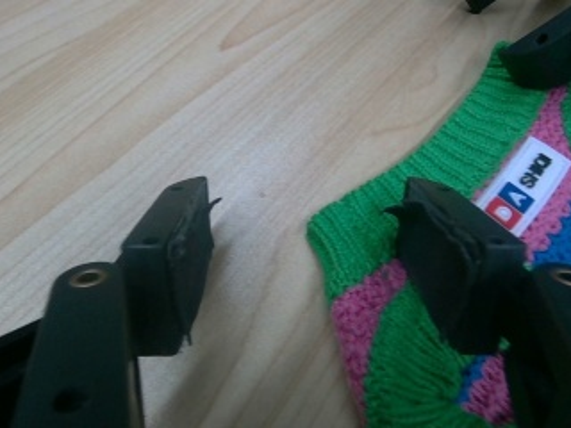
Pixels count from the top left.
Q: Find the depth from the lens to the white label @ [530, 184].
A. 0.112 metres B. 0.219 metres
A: A
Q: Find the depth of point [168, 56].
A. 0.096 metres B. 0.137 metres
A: B
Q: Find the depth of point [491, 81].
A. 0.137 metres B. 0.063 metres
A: A
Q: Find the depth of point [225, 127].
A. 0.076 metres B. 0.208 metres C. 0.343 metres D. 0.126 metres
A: D
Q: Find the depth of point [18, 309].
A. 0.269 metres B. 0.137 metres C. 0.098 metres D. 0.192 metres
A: C
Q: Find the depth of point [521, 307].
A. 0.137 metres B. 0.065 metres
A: B
